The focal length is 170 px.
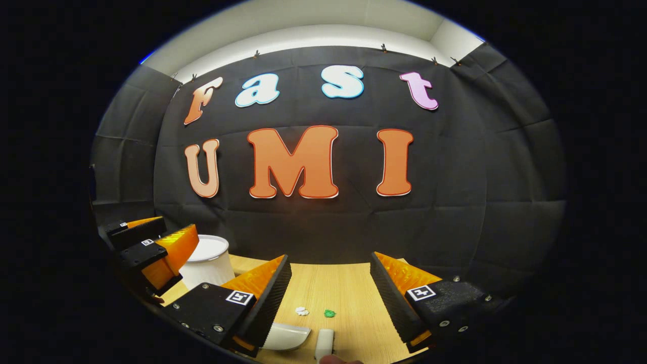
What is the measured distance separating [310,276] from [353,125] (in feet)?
2.200

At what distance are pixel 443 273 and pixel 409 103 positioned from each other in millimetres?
901

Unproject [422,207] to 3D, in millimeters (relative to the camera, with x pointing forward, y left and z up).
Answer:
(557, -392, -95)

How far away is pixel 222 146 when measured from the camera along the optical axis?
53.2cm

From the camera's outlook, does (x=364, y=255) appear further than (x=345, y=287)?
Yes

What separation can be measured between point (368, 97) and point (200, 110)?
748 mm

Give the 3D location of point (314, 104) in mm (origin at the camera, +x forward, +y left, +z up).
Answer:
(521, 35, 338)

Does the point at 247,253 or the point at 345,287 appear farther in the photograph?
the point at 247,253

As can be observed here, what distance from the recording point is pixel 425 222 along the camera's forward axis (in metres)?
0.565

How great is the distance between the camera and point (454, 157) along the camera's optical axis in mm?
517

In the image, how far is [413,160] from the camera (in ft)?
1.749

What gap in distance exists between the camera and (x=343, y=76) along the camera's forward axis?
0.502 meters

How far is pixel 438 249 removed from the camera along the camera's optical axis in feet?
1.877

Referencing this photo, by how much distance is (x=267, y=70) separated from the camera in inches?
19.85

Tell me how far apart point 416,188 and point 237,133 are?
734 mm

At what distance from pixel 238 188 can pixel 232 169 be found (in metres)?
0.086

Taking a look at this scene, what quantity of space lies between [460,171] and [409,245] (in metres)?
0.439

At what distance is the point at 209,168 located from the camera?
1.758 ft

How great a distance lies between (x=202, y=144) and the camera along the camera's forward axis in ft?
1.731

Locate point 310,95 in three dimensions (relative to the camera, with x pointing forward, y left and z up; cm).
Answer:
(51.7, 5.1, 38.6)
